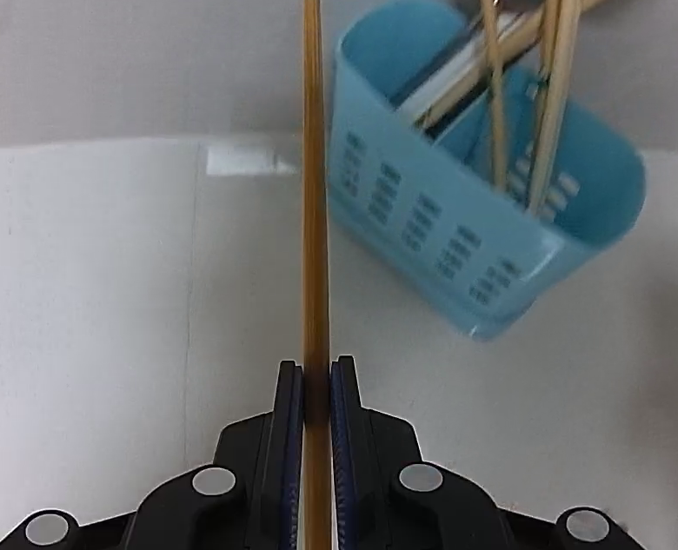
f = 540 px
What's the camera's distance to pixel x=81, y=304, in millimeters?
306 mm
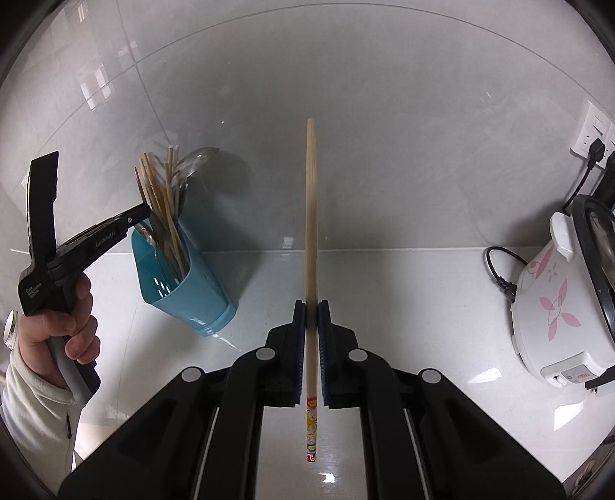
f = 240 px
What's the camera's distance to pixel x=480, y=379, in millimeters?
237 mm
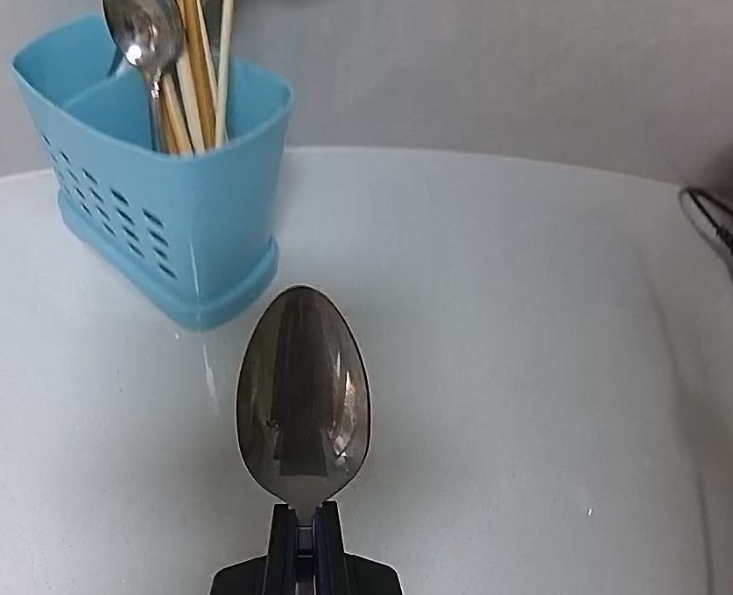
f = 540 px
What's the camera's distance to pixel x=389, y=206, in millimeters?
391 mm
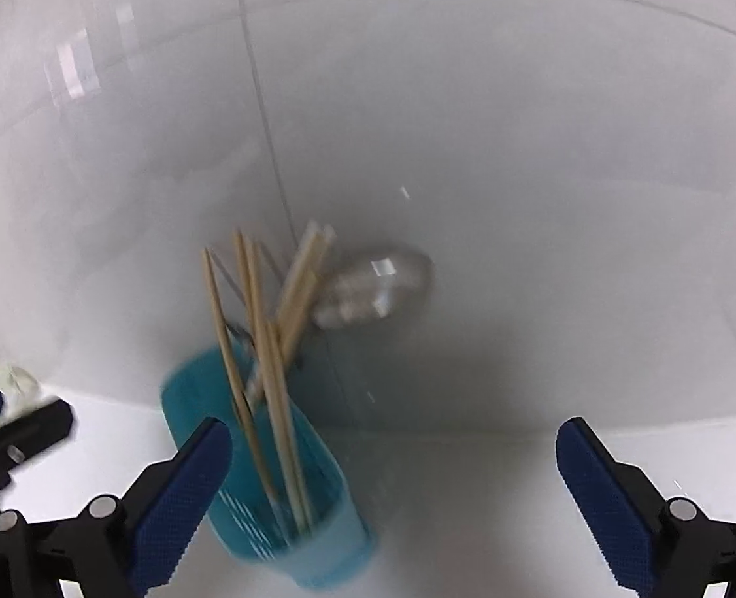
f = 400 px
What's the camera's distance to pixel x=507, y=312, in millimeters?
230 mm
